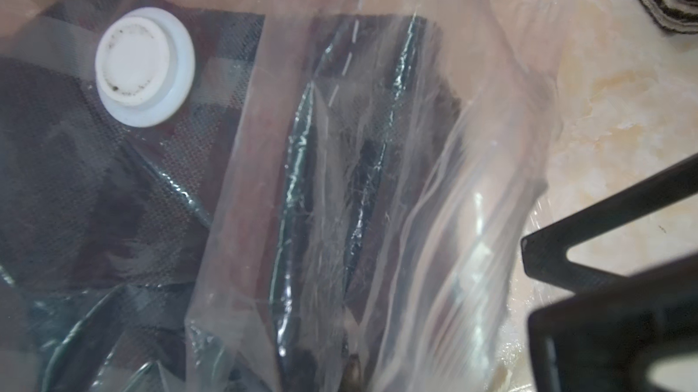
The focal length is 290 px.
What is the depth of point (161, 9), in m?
0.12
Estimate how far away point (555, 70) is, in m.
0.28
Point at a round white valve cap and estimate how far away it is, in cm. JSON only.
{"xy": [146, 48], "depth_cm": 12.2}
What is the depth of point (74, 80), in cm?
12.4
